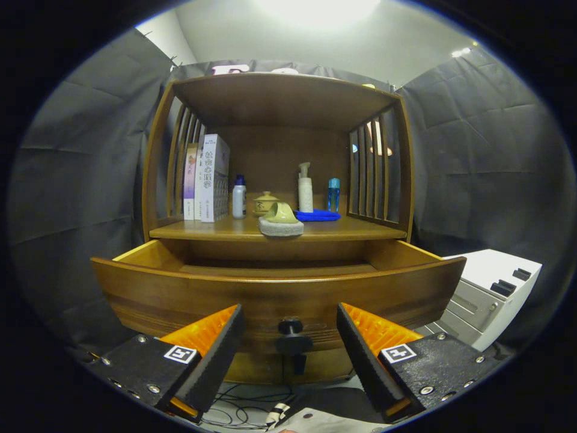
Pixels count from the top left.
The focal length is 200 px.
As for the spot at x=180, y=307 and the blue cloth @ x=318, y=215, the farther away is the blue cloth @ x=318, y=215.
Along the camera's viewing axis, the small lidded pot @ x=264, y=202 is 55.6 cm out.
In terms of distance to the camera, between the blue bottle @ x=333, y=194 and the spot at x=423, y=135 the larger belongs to the spot at x=423, y=135.
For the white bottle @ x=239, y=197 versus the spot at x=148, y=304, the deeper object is the white bottle @ x=239, y=197.
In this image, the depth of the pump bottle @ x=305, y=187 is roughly 60.1 cm.
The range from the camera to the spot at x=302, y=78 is 32.3 cm.
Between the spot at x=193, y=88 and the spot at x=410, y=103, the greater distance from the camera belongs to the spot at x=410, y=103.
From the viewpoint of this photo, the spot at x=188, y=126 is 45.0 cm away.
